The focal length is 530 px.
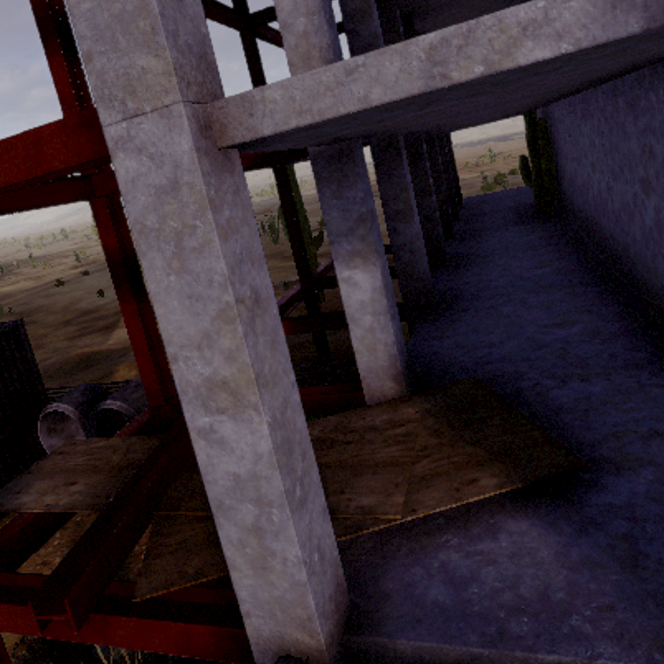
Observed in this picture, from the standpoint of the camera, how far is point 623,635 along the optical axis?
3969 mm

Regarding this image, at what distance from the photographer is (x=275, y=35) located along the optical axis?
16.2 meters

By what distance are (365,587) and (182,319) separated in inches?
112

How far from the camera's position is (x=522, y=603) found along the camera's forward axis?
434cm

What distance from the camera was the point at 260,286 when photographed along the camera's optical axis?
3.66 meters

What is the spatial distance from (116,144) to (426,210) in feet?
40.0

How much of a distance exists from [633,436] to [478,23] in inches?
190

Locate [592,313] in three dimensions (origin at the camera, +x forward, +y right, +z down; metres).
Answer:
(9.37, 4.40, -0.40)

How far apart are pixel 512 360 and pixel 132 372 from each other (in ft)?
60.8

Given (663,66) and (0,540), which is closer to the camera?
(663,66)

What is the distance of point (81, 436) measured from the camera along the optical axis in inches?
570

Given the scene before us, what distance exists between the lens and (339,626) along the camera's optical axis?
14.3 feet

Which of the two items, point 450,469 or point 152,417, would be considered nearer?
point 450,469

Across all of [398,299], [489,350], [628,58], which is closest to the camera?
[628,58]

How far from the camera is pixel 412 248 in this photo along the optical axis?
10.9 m

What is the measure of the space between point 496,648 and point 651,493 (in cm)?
214

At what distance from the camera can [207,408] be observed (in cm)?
363

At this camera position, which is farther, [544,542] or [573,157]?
[573,157]

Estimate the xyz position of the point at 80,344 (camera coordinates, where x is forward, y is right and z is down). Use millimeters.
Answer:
(43988, -21393, 859)

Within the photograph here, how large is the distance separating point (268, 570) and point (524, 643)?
1806mm

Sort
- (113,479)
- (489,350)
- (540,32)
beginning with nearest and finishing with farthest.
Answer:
(540,32), (113,479), (489,350)

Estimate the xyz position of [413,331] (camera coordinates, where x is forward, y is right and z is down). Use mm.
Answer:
(10450, 1549, -89)

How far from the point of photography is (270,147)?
432cm
